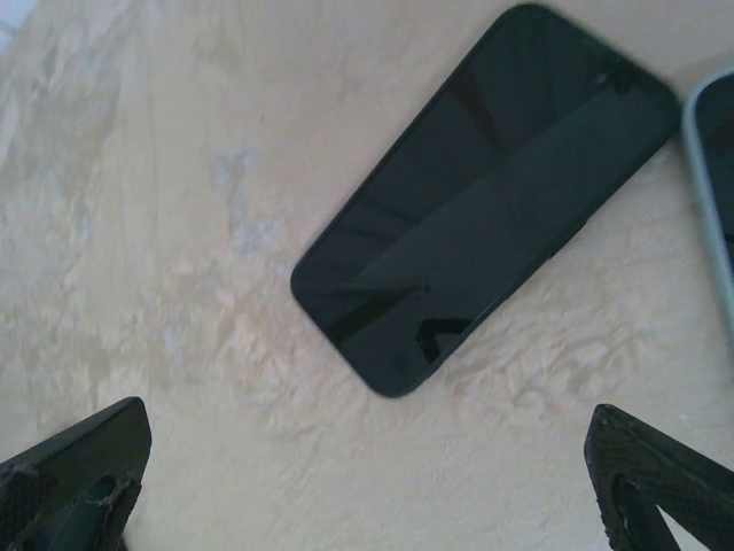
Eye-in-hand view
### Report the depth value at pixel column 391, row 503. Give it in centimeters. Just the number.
18.8

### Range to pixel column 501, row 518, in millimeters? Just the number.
171

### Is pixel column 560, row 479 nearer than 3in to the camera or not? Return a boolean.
false

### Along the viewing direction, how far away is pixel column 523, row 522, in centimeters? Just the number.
16.8

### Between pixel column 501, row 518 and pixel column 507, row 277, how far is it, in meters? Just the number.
0.092

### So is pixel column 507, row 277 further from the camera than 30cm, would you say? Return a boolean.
false

